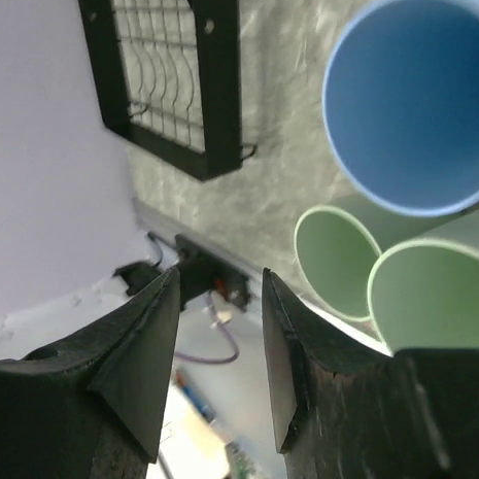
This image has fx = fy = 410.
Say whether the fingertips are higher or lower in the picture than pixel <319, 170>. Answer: The fingertips are lower in the picture.
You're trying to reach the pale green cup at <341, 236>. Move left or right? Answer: Easy: right.
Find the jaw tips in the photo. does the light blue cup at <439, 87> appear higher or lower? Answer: In the photo, the light blue cup at <439, 87> appears higher than the jaw tips.
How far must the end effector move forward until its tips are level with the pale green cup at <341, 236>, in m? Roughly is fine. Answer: About 0.10 meters, forward only.
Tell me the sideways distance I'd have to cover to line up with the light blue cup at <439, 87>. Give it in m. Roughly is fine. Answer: It comes to 0.12 meters to the right.
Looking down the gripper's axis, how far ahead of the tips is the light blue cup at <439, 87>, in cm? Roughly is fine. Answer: About 12 centimeters.
